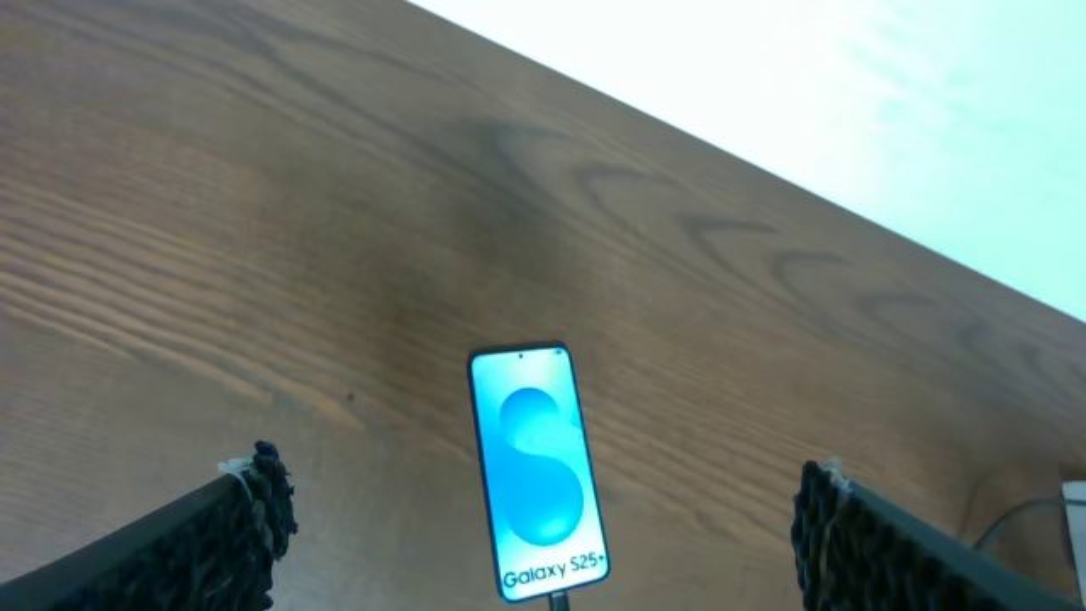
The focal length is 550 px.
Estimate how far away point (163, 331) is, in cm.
32.7
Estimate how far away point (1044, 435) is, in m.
0.557
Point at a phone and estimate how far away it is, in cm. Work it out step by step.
Pixel: (545, 518)
Opposite edges: (482, 477), (589, 462)
Apparent size = √((589 − 482)² + (477 − 462)²) = 108 px
Actual size ≈ 7.4 cm
Depth = focal length × actual size / apparent size = 550 × 7.4 / 108 = 37.7 cm
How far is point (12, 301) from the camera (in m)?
0.307
